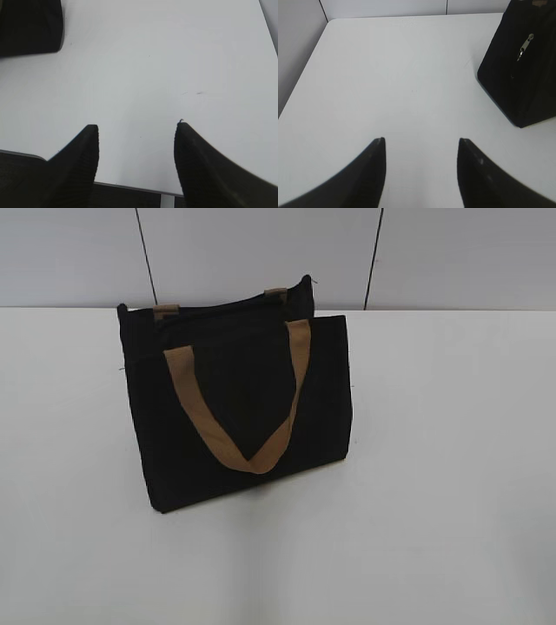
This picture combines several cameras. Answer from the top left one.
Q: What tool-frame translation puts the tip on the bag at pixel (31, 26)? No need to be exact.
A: 18 cm left; 3 cm up; 30 cm forward.
